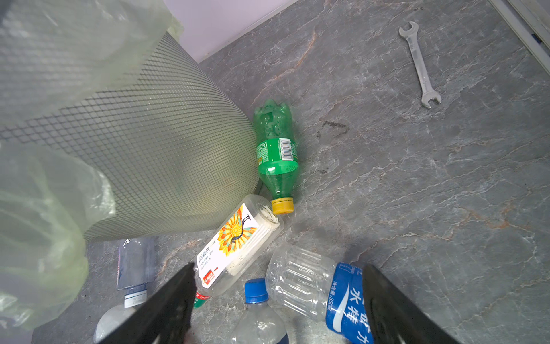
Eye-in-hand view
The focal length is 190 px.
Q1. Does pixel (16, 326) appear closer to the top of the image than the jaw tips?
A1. no

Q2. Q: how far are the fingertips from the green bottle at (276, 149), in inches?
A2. 7.4 in

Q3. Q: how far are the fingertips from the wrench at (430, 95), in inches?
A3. 11.5 in

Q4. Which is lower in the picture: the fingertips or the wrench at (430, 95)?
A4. the fingertips

